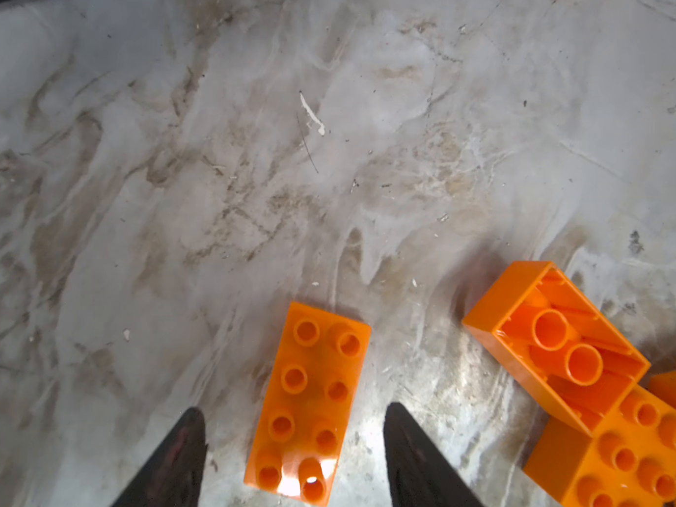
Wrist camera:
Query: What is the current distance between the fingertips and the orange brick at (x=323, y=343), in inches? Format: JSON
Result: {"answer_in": 1.3}
